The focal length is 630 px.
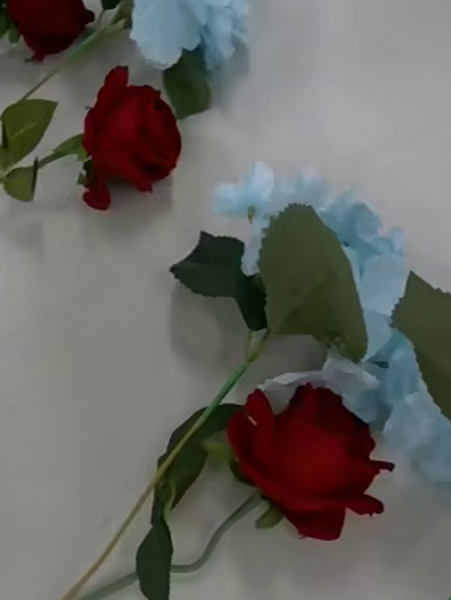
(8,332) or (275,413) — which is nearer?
(275,413)

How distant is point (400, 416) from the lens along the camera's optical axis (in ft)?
1.102

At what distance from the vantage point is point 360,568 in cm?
32.7

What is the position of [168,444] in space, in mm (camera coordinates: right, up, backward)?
(-36, -91, -390)

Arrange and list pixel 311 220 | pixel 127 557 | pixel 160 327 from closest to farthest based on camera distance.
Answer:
1. pixel 311 220
2. pixel 127 557
3. pixel 160 327

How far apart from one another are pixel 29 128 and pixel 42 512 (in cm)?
29.7

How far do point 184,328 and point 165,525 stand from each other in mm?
142

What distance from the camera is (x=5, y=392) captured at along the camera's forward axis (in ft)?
1.433

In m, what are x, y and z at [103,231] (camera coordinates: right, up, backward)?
(-0.093, 0.051, -0.490)

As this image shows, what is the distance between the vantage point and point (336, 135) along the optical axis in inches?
19.16

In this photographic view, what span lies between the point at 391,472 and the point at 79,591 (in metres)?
0.196

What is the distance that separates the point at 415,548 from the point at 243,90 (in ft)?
1.234

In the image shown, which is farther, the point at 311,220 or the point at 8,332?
the point at 8,332

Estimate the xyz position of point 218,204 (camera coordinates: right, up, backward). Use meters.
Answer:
(-0.004, 0.055, -0.379)

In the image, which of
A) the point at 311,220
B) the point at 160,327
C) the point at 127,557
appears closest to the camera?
the point at 311,220

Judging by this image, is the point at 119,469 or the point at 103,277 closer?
the point at 119,469

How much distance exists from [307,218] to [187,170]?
0.221 m

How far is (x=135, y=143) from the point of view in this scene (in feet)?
1.477

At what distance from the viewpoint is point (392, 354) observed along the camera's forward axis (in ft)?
1.102

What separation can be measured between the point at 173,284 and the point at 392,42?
266 mm

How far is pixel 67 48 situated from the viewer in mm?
606

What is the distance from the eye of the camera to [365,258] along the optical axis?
33.7cm

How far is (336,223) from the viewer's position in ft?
1.160
